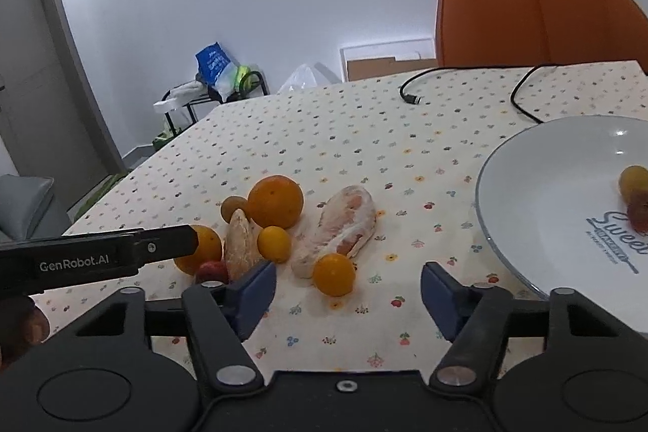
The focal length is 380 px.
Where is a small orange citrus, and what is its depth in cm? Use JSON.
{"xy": [333, 274], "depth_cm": 21.2}
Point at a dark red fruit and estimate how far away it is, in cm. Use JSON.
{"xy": [644, 211], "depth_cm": 17.9}
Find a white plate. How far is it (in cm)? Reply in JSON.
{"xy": [538, 198], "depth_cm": 23.2}
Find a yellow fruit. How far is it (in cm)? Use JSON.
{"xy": [635, 181], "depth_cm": 19.9}
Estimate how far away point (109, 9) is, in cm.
199.1
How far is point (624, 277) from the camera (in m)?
0.165
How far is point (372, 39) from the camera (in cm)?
171.0
